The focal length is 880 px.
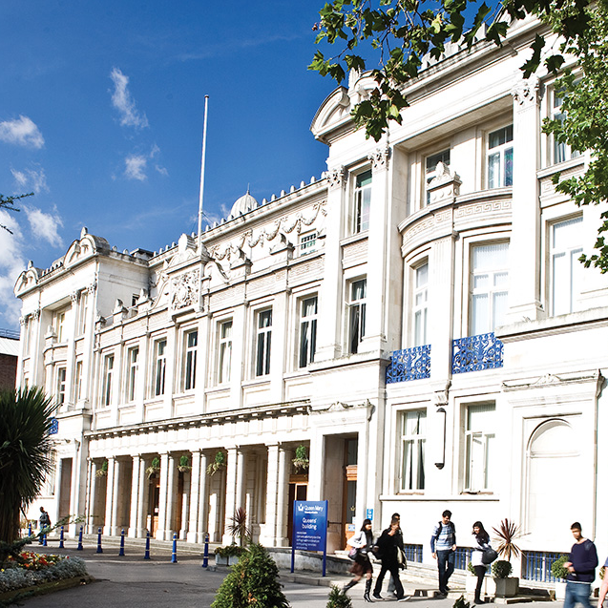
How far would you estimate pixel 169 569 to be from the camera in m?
25.4

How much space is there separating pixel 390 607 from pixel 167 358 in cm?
2450

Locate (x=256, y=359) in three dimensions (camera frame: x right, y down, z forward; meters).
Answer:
(-1.87, 2.18, 34.51)

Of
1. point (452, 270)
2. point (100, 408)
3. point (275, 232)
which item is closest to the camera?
point (452, 270)

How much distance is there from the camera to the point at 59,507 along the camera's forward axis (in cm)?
4707

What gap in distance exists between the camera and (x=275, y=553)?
25745mm

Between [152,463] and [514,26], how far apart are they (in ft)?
82.3

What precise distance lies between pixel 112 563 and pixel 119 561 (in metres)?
1.04

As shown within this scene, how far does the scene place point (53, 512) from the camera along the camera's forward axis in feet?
154

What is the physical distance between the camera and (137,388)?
137 feet

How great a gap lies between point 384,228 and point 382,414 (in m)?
5.61

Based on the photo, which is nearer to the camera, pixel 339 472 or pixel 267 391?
pixel 339 472

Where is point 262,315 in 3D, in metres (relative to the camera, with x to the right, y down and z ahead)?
(-1.63, 0.46, 34.87)

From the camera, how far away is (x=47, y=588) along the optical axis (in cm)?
1820

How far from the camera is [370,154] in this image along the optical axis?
1093 inches

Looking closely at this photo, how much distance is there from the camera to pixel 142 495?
1580 inches

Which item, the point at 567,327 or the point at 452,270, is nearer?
the point at 567,327

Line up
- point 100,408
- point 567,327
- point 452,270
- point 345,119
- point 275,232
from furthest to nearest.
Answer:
point 100,408
point 275,232
point 345,119
point 452,270
point 567,327

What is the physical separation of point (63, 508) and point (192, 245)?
16.7 meters

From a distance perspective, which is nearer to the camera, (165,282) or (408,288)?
(408,288)

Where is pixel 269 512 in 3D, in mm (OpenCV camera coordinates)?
(-1220, 7394, 31157)

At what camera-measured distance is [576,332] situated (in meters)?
20.1

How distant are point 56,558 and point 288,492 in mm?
12040
